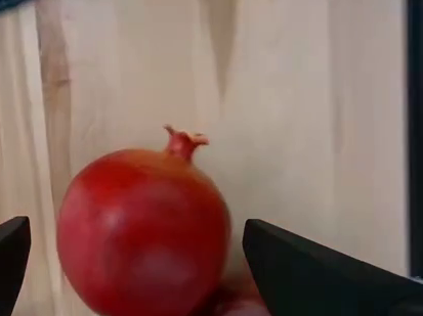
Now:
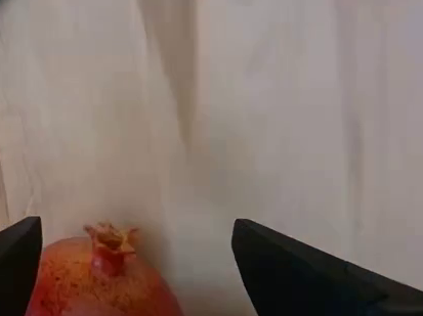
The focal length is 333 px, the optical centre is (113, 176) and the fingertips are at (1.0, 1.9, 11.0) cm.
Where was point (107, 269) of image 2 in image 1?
[183, 152]
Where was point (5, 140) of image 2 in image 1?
[77, 74]
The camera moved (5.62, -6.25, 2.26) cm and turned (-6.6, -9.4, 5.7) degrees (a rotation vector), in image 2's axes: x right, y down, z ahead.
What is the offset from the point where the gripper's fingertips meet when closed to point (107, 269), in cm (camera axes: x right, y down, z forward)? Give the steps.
In image 1: (183, 152)
Lens distortion: small
With the camera's turn undone = (183, 152) rotated by (6.6, 9.4, -5.7) degrees = (239, 101)
Parallax in y = 101 - 269 = -168 px
Pixels from centre = 101 - 176 = -75 px
Depth = (focal length * move down - pixels from centre * move ahead) / parallax = (333 * (-6.25) - (-75) * 2.26) / (-168) = (-2081.25 - (-169.5)) / (-168) = -1911.75 / (-168) = 11.4 cm
Right of the camera = (x - centre x) * depth / focal length = (107 - 113) * 11.4 / 333 = -0.2 cm
Down from the camera = (y - centre y) * depth / focal length = (269 - 176) * 11.4 / 333 = 3.2 cm
Offset = (right, down, depth) - fingertips = (-0.2, 3.2, 11.4) - (1.0, 1.9, 11.0) = (-1.2, 1.3, 0.4) cm
Between the fingers? maybe
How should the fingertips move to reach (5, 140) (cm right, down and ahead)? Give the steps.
In image 1: (77, 74)
Lens distortion: small
With the camera's turn undone = (77, 74) rotated by (6.6, 9.4, -5.7) degrees = (119, 33)
Parallax in x = 119 - 5 = 114 px
Pixels from centre = 119 - 113 = 6 px
Depth = (focal length * move right - pixels from centre * move ahead) / parallax = (333 * 5.62 - 6 * 2.26) / 114 = (1871.46 - 13.56) / 114 = 1857.9 / 114 = 16.3 cm
Right of the camera = (x - centre x) * depth / focal length = (5 - 113) * 16.3 / 333 = -5.3 cm
Down from the camera = (y - centre y) * depth / focal length = (140 - 176) * 16.3 / 333 = -1.8 cm
Offset = (right, down, depth) - fingertips = (-5.3, -1.8, 16.3) - (1.0, 1.9, 11.0) = (-6.3, -3.7, 5.3) cm
Between the fingers? no
